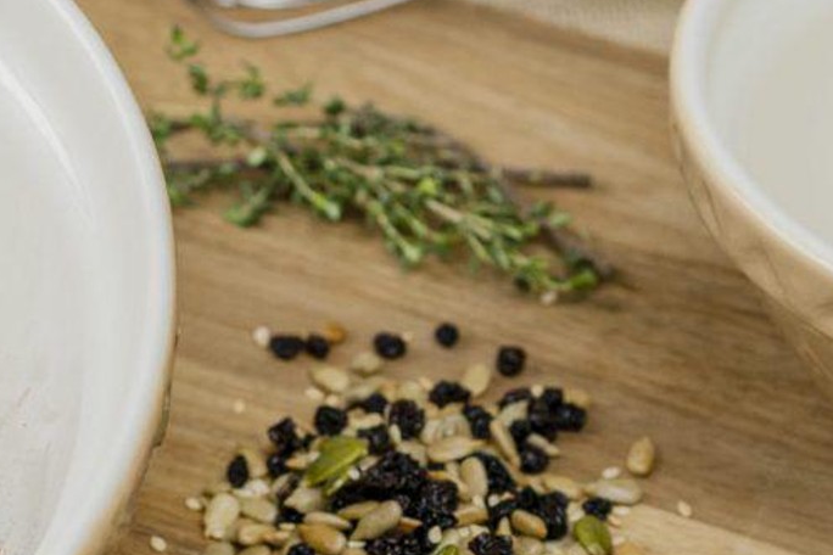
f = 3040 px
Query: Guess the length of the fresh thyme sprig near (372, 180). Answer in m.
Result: 0.124 m.
